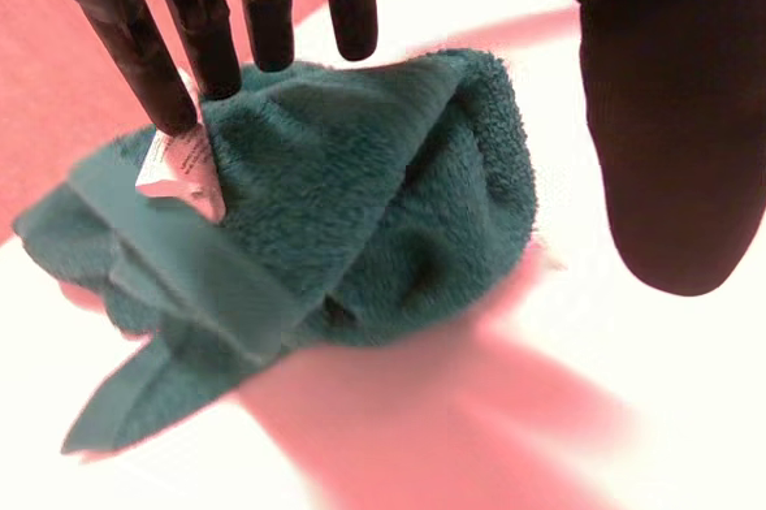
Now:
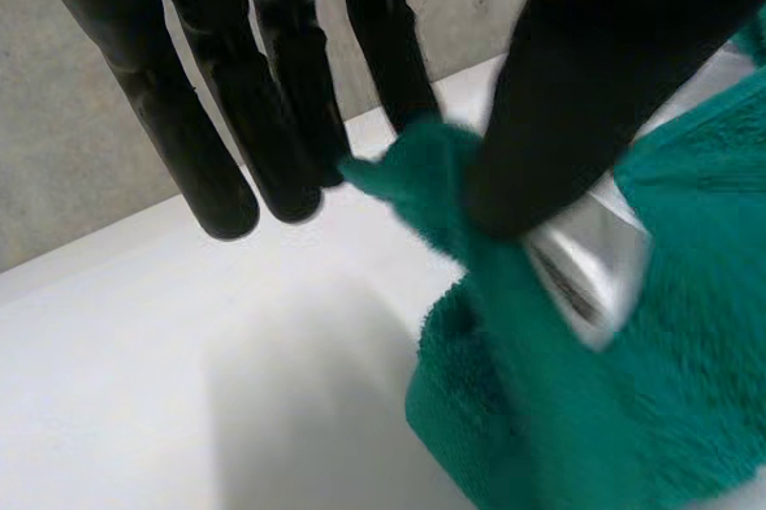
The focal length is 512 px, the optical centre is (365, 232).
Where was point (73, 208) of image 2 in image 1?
out of view
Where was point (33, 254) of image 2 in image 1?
out of view
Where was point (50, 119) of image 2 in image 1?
out of view
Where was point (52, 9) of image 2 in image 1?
out of view
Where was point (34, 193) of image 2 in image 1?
out of view
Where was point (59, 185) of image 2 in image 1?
out of view
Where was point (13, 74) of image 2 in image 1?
out of view
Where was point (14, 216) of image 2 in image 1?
out of view
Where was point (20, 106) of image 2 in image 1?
out of view
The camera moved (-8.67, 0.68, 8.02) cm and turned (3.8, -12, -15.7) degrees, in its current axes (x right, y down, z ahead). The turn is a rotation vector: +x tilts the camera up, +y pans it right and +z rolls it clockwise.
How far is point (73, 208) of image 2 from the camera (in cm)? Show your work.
In image 1: out of view, so can't triangulate
Depth by eye ≈ 62.9 cm
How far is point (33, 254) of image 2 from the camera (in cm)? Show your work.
In image 1: out of view, so can't triangulate
Depth by eye ≈ 62.7 cm
